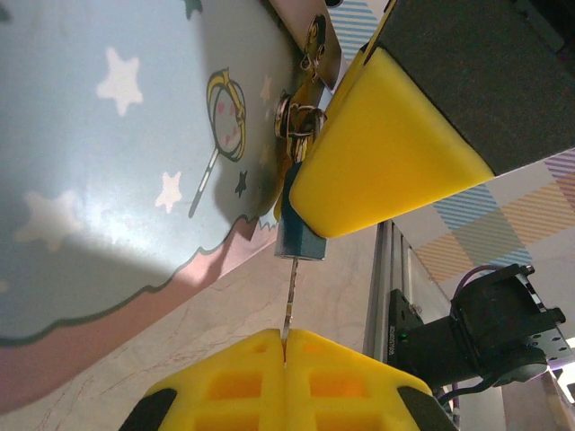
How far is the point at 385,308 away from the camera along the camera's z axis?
42.7 cm

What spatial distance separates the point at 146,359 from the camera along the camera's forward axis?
0.549 feet

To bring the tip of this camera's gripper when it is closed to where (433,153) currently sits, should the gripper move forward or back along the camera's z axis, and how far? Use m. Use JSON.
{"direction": "back", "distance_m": 0.018}

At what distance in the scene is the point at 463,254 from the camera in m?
0.65

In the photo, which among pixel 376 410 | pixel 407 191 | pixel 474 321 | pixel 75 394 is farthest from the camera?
pixel 474 321

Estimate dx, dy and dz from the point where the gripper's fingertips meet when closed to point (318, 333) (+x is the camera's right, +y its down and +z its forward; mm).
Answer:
(29, 61, 198)

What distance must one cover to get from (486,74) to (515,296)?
1.014ft

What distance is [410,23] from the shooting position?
7.4 centimetres

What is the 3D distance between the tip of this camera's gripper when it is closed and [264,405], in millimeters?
34

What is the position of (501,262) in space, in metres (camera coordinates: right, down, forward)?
(0.401, 0.084, 0.638)

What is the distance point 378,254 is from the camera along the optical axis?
0.51 meters

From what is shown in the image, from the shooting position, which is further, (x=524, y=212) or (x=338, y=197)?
(x=524, y=212)

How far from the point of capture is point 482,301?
0.33m

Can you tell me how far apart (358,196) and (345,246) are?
13.72 inches

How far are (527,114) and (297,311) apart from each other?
234 millimetres

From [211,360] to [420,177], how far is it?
0.196 feet

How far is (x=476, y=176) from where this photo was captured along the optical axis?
7.4cm

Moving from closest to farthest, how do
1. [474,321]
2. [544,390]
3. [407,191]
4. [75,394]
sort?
1. [407,191]
2. [75,394]
3. [474,321]
4. [544,390]

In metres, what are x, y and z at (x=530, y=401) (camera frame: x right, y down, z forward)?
(0.407, 0.304, 0.572)

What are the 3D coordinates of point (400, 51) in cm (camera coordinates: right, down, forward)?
(2.5, -3.5, 7.5)

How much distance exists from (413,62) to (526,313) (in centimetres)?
31.2

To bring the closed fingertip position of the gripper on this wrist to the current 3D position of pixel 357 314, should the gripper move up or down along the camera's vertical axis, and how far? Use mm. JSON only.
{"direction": "down", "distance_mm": 65}

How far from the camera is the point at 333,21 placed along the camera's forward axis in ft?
1.84

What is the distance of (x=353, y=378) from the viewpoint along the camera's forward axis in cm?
7.1

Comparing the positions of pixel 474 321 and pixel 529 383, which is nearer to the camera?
pixel 474 321

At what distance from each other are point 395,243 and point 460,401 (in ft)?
0.82
